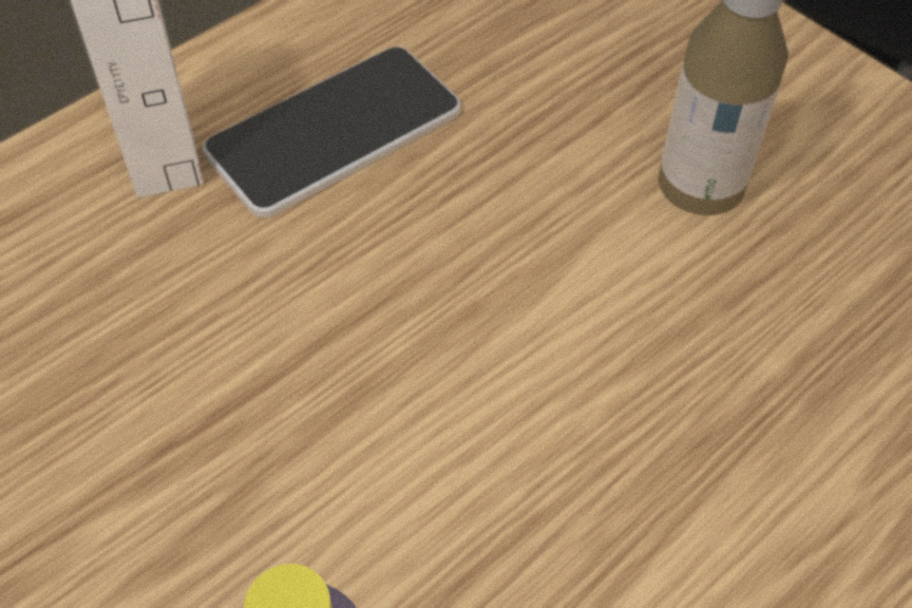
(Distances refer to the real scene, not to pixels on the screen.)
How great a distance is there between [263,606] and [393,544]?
16.6 cm

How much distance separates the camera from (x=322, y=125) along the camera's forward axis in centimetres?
71.3

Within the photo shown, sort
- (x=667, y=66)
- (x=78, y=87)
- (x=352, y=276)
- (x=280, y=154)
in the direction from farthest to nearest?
(x=78, y=87), (x=667, y=66), (x=280, y=154), (x=352, y=276)

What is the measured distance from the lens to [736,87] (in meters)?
0.599

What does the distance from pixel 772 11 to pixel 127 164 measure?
36.9cm

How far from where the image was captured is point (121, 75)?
2.007 ft

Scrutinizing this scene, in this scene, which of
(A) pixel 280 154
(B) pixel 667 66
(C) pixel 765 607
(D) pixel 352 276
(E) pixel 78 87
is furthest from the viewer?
(E) pixel 78 87

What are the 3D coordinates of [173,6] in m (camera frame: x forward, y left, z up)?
(2.000, 0.498, 0.524)

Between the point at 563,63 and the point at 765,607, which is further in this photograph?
the point at 563,63

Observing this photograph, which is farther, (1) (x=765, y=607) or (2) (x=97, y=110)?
(2) (x=97, y=110)

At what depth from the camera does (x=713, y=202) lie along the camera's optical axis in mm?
673

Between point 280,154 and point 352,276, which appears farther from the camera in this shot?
point 280,154

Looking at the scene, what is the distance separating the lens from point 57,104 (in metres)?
1.858

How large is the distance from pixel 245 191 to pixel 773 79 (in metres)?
0.309

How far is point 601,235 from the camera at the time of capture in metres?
0.674

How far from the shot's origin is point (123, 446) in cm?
59.0

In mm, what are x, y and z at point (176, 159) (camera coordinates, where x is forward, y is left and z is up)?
(672, 165, 86)

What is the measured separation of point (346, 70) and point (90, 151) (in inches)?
6.69

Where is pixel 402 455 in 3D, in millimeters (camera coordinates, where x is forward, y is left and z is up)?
(588, 28, -78)

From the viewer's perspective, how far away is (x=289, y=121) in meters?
0.716

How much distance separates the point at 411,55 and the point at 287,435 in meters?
0.287

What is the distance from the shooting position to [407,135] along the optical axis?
710 mm
